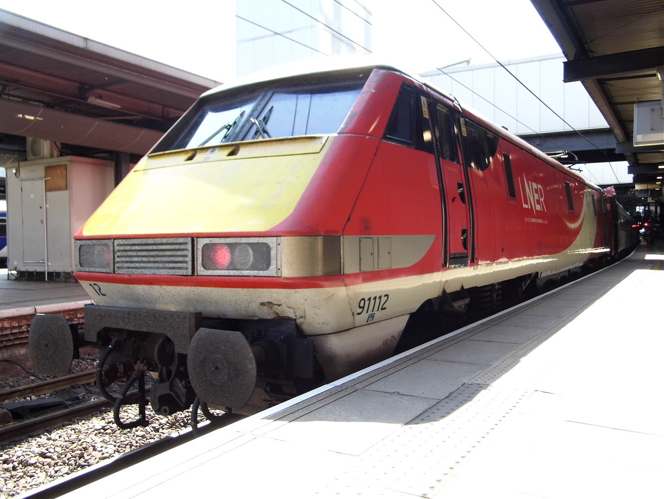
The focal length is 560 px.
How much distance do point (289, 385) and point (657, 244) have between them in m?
49.4

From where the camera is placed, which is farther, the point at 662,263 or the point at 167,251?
the point at 662,263

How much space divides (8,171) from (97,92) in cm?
522

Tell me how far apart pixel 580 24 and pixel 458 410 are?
10.9 m

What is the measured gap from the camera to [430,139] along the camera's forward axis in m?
4.62

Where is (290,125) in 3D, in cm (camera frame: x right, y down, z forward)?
(-30, -90, 409)

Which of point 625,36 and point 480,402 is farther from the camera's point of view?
point 625,36

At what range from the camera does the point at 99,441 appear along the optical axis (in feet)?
15.8

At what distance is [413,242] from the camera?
413cm

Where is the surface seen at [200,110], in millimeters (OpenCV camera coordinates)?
(-1160, -1217, 4953)

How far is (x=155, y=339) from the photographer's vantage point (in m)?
3.84

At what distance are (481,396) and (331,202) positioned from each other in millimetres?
1485

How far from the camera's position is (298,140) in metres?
3.71

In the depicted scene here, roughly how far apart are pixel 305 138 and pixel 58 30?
5977mm

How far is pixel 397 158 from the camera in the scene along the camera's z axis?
4.02 metres

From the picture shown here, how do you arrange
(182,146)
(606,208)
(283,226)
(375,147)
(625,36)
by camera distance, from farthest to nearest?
1. (606,208)
2. (625,36)
3. (182,146)
4. (375,147)
5. (283,226)

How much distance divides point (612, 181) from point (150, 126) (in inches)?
1438

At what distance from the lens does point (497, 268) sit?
19.9ft

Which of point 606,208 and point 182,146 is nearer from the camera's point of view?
point 182,146

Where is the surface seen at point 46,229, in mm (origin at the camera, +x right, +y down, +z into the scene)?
(-6563, -464, 12961)

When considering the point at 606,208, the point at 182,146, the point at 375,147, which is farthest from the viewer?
the point at 606,208

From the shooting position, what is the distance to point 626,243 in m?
27.0

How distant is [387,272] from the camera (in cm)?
381
